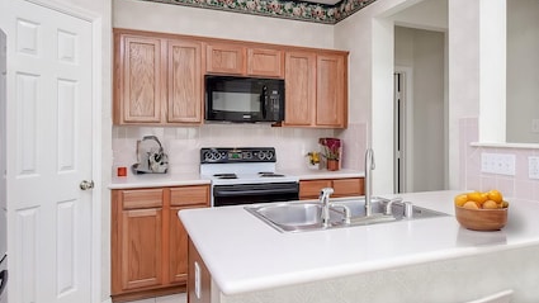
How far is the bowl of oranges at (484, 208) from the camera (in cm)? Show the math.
Opposite edges: (454, 209), (508, 209)
Real size ≈ 18.6 cm
Size in pixels = 508 - 454 = 54 px
Focal length ≈ 370 px
Distance from the camera = focal length × real size / size in pixels = 370 × 18.6 / 54 = 127.4 cm
